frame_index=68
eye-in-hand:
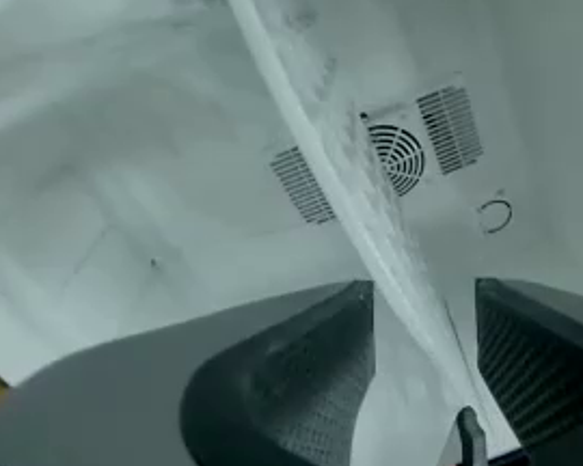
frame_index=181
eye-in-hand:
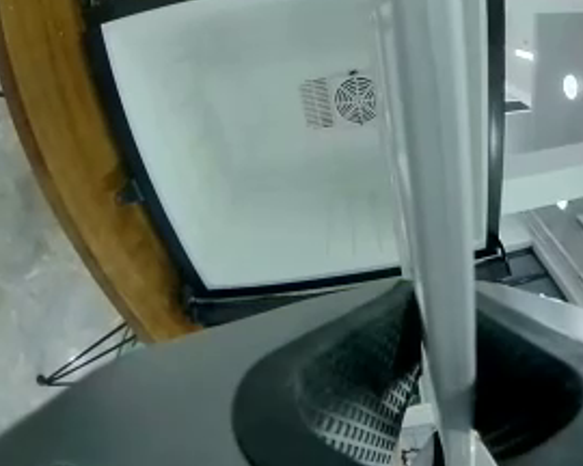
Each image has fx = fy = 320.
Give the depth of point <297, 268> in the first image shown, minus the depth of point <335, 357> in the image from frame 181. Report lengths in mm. 282
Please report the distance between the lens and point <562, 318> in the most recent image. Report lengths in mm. 65
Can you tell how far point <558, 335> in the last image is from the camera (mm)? 61
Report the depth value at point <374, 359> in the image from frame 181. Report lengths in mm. 95
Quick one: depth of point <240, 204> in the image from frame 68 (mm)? 326
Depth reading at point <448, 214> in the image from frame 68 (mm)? 296
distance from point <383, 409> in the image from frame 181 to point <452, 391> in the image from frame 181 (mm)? 24
